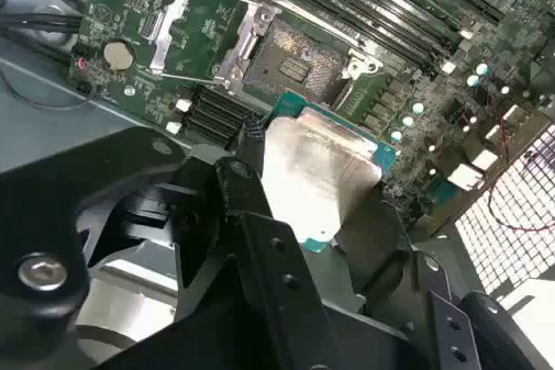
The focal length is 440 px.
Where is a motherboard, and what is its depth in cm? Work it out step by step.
Pixel: (413, 36)
Edges: (76, 84), (531, 84)
Span in the image = 531 - 76 = 455 px
Real span ≈ 32.9 cm
Distance from the camera = focal length · real span / span in the image = 440 · 32.9 / 455 = 31.8 cm
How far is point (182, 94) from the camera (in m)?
0.31
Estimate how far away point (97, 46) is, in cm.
30.5
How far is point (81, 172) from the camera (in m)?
0.08
